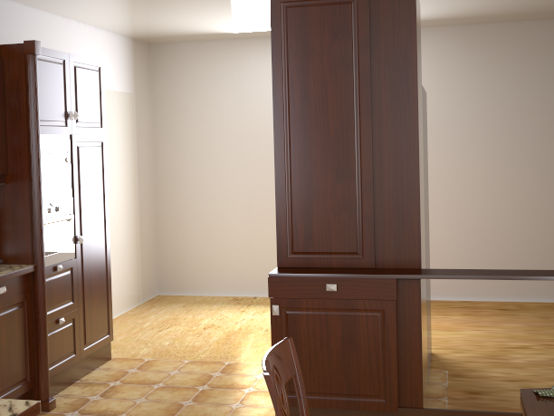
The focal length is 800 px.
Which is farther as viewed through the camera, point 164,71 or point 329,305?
point 164,71

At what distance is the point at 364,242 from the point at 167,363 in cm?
195

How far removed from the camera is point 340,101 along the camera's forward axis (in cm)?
400

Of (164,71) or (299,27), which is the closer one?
(299,27)

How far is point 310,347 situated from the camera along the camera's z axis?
397 centimetres

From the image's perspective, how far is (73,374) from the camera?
4937 millimetres

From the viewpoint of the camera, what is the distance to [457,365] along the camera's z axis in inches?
204

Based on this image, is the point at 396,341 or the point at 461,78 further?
the point at 461,78

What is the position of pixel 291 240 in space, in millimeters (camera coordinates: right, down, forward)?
(71, 166, 4125)

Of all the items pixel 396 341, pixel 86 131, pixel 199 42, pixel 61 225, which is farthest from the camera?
pixel 199 42

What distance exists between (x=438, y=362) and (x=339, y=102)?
2122 mm

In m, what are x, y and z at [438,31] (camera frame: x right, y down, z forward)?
(1.44, -1.58, 7.13)

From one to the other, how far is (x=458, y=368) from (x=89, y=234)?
98.1 inches

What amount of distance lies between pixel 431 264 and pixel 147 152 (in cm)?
286

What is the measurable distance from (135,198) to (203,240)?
834 millimetres

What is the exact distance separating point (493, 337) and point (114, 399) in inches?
111

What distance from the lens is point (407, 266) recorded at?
4.02 meters

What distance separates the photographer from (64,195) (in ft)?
15.7

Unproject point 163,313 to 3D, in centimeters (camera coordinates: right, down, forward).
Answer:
(-99, 92, 700)

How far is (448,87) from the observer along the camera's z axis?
7.16 m

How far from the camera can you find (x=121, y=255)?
23.1 ft

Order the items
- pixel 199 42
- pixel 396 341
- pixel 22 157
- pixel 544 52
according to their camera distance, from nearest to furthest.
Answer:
pixel 396 341
pixel 22 157
pixel 544 52
pixel 199 42

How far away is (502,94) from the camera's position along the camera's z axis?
7.06 meters
